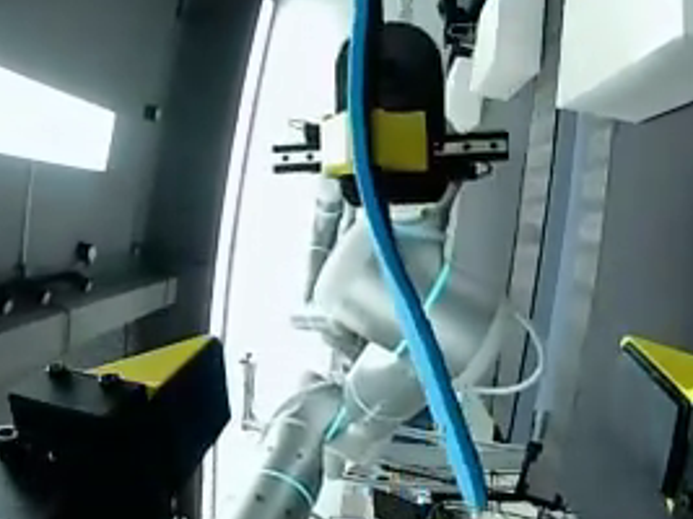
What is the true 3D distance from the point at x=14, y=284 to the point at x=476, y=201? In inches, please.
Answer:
Close to 112.5in.
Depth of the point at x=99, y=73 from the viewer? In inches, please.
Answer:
Depth: 143.7in.
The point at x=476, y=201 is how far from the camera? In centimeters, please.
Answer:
Approximately 218.2cm.
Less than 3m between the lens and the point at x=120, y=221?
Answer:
No
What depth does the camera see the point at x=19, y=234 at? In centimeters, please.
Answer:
304.9cm.
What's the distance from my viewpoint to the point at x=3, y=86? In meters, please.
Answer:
The point at x=3, y=86 sits about 1.547m away.
